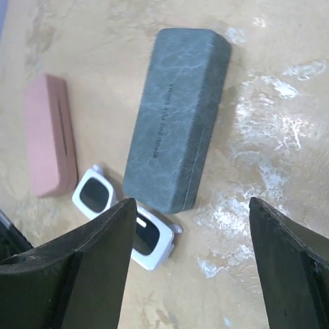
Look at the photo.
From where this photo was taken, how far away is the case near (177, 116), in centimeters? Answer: 25.5
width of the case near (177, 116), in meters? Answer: 0.072
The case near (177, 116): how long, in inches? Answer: 6.2
